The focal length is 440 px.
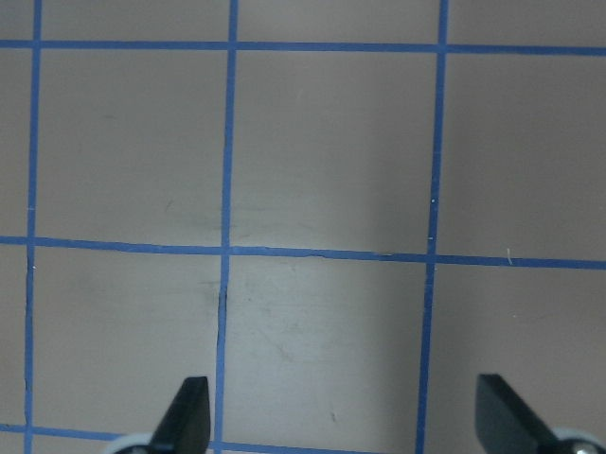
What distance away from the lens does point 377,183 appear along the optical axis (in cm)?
50.6

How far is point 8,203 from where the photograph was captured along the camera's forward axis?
53.5 cm

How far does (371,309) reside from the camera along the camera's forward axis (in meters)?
0.51

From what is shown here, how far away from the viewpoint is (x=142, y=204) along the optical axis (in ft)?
1.72

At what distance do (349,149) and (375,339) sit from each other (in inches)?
8.78

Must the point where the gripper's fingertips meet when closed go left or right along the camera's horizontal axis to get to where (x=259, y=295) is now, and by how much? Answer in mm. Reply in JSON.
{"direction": "left", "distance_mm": 68}

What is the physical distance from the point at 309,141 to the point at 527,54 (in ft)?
0.86

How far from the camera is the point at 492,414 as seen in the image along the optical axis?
132 mm

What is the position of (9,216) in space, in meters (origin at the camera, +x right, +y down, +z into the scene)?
(-0.365, -0.012, 0.535)

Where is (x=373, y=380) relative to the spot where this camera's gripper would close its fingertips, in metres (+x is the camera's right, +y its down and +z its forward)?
(0.066, 0.123, 0.354)

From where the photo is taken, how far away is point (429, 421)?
0.51 metres

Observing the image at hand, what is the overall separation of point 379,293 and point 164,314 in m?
0.26

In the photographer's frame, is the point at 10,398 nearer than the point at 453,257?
No

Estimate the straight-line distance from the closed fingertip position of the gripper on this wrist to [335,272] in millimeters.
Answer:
353

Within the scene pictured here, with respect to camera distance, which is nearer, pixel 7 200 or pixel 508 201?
pixel 508 201

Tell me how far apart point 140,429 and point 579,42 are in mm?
684

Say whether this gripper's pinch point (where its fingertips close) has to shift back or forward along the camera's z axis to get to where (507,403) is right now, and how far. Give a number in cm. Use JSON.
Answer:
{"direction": "back", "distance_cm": 3.6}

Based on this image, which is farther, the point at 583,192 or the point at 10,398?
the point at 10,398

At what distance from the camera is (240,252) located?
1.703ft

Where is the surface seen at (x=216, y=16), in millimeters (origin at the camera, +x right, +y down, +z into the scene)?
(-106, -245, 510)

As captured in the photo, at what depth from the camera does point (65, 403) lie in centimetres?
54.0

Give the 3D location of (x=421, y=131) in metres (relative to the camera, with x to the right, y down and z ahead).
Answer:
(0.131, -0.108, 0.501)

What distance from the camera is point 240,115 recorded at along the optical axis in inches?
20.19

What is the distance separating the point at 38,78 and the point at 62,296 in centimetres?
26.5

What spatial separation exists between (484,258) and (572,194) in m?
0.12
